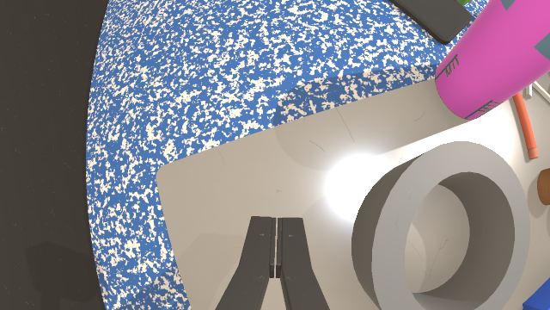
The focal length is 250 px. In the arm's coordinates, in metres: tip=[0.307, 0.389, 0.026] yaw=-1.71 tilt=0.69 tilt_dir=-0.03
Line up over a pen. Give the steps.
Pen: at (526, 126)
Going straight down, the gripper lands at: (282, 221)
Gap right in the picture ~ 0.210 m
Gap up in the picture ~ 0.069 m
Picture right, in the arm's axes = (cos(yaw), sin(yaw)) = (cos(-1.71), sin(-1.71)) = (-0.139, -0.990)
Picture up, in the arm's axes = (-sin(yaw), cos(yaw)) = (0.990, -0.139)
Move = gap right * picture right + gap up * picture up = 0.210 * (-0.139, -0.990) + 0.069 * (0.990, -0.139) = (0.039, -0.217) m
Target = tip + move = (0.307, 0.389) + (0.039, -0.217) = (0.346, 0.172) m
Distance to move = sqrt(0.039**2 + (-0.217)**2) = 0.220 m
Lined up to begin with (within 0.02 m)? 0.220 >= 0.02, so no
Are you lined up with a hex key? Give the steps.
Hex key: at (538, 90)
Going straight down, the gripper lands at: (282, 221)
Gap right in the picture ~ 0.256 m
Gap up in the picture ~ 0.111 m
Picture right, in the arm's axes = (cos(yaw), sin(yaw)) = (cos(-1.71), sin(-1.71)) = (-0.139, -0.990)
Picture up, in the arm's axes = (-sin(yaw), cos(yaw)) = (0.990, -0.139)
Move = gap right * picture right + gap up * picture up = 0.256 * (-0.139, -0.990) + 0.111 * (0.990, -0.139) = (0.074, -0.269) m
Target = tip + move = (0.307, 0.389) + (0.074, -0.269) = (0.381, 0.120) m
Distance to move = sqrt(0.074**2 + (-0.269)**2) = 0.279 m
Lined up (within 0.02 m)? 0.279 >= 0.02, so no
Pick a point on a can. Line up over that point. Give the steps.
Can: at (496, 57)
Going straight down, the gripper lands at: (282, 221)
Gap right in the picture ~ 0.119 m
Gap up in the picture ~ 0.082 m
Picture right, in the arm's axes = (cos(yaw), sin(yaw)) = (cos(-1.71), sin(-1.71)) = (-0.139, -0.990)
Picture up, in the arm's axes = (-sin(yaw), cos(yaw)) = (0.990, -0.139)
Move = gap right * picture right + gap up * picture up = 0.119 * (-0.139, -0.990) + 0.082 * (0.990, -0.139) = (0.065, -0.129) m
Target = tip + move = (0.307, 0.389) + (0.065, -0.129) = (0.372, 0.260) m
Distance to move = sqrt(0.065**2 + (-0.129)**2) = 0.144 m
Lined up to begin with (within 0.02 m)? 0.144 >= 0.02, so no
